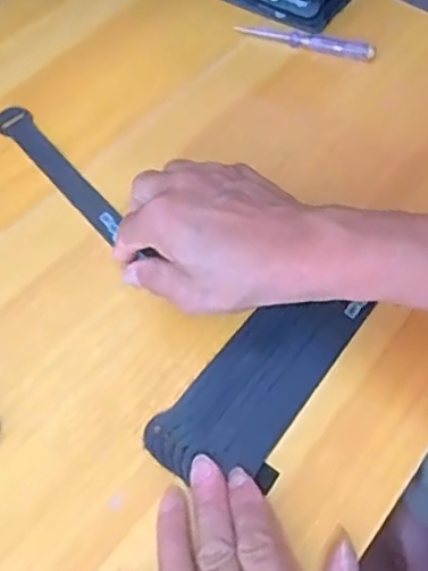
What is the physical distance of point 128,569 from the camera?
364mm

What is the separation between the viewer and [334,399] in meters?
0.403

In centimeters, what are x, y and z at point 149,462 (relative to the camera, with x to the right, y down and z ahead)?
(-3.5, 9.5, 38.9)

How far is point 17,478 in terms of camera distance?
0.391m

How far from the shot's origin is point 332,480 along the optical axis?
387 millimetres

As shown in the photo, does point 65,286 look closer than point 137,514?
No

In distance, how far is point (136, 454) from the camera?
391mm

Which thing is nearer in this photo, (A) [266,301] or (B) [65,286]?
(A) [266,301]

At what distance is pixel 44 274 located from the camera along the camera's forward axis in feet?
1.509

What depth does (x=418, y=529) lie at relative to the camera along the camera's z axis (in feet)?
2.411

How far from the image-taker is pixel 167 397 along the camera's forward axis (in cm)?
40.8

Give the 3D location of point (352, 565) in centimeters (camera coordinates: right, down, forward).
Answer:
(6.7, 13.3, 34.5)

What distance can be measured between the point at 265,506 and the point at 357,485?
0.187 ft

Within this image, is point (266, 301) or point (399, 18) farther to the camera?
point (399, 18)

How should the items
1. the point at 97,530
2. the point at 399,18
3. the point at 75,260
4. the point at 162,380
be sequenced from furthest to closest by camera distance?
the point at 399,18 > the point at 75,260 > the point at 162,380 > the point at 97,530

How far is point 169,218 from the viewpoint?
0.374m

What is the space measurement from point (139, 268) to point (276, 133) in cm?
22.4

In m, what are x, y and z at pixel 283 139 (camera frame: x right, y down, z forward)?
(0.061, -0.129, 0.591)

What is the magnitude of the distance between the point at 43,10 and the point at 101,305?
1.053ft

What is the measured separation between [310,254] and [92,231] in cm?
17.5

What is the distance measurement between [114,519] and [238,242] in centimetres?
15.7

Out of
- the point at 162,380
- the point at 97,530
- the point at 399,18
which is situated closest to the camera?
the point at 97,530

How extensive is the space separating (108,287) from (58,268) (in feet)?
0.138
